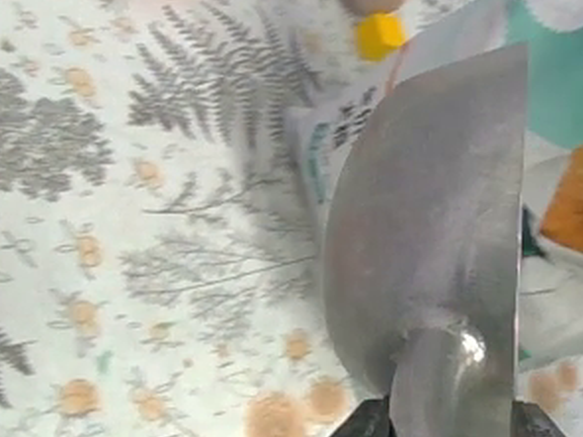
I'm trying to tell which is farther from the camera, pixel (443, 198) or pixel (12, 317). Answer in a sentence.
=> Pixel (12, 317) lies farther out.
I'm trying to tell which is farther from the camera, pixel (376, 198) or pixel (76, 58). Answer in a sentence.
=> Pixel (76, 58) lies farther out.
I'm trying to tell which is farther from the camera, pixel (398, 416) or pixel (117, 54). Answer in a sentence.
=> Pixel (117, 54) lies farther out.
